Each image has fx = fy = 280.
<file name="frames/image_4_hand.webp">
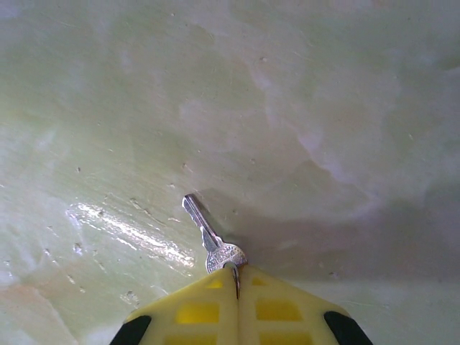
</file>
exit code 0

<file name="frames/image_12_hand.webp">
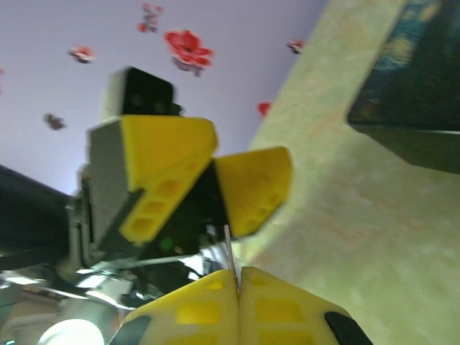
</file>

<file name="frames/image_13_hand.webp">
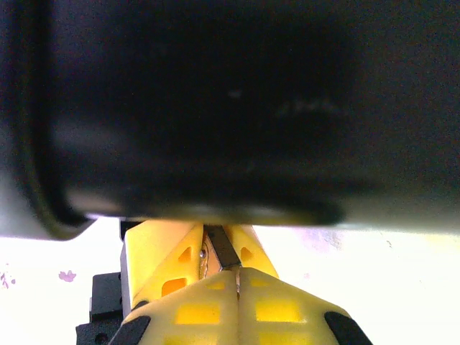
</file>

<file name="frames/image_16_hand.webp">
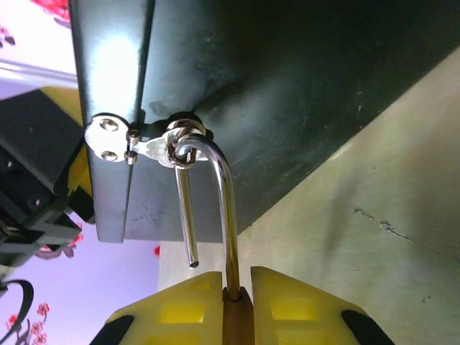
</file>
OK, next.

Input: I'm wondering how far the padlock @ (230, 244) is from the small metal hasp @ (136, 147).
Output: 42 millimetres
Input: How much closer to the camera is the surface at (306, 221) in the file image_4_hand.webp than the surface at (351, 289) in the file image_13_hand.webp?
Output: 67 millimetres
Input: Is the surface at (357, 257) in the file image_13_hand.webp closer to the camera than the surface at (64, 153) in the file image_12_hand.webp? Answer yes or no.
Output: Yes
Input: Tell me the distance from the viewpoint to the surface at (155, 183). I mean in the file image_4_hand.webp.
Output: 102 millimetres
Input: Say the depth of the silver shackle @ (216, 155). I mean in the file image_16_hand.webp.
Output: 74 millimetres
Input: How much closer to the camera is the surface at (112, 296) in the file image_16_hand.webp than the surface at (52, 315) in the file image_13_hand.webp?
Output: 103 millimetres
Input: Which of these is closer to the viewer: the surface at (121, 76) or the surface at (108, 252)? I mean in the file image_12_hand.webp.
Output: The surface at (108, 252)
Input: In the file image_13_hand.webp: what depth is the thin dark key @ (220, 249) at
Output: 97 millimetres
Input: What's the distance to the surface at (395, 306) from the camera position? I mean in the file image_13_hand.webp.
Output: 127 millimetres
